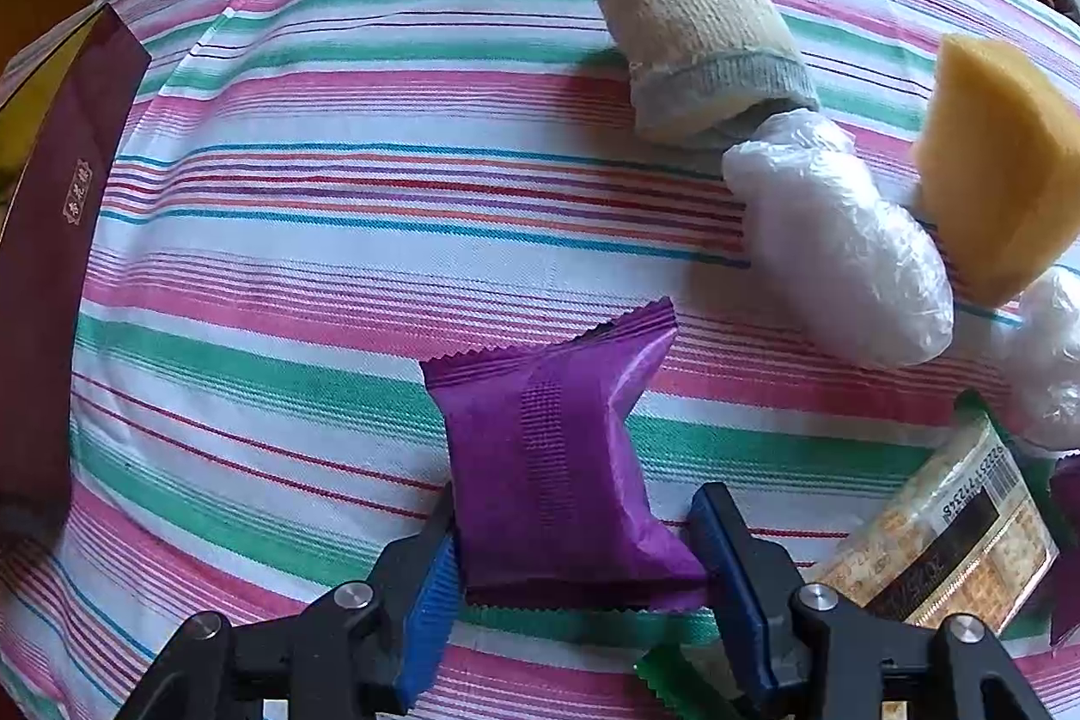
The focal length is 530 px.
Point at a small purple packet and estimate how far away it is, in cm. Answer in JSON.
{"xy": [554, 520], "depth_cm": 8.9}
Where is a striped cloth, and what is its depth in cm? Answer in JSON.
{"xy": [382, 159], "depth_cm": 15.7}
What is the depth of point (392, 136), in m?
0.16
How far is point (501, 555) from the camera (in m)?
0.09
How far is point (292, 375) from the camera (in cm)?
13.5
